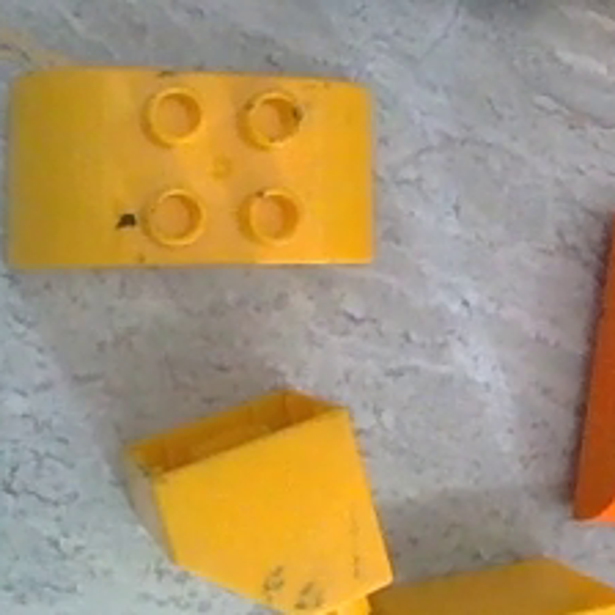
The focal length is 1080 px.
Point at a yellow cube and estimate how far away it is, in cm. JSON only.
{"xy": [253, 495], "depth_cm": 16.0}
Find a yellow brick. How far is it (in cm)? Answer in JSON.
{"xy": [135, 166], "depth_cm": 17.0}
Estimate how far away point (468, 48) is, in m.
0.218
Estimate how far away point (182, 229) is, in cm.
17.2
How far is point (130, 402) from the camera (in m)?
0.184
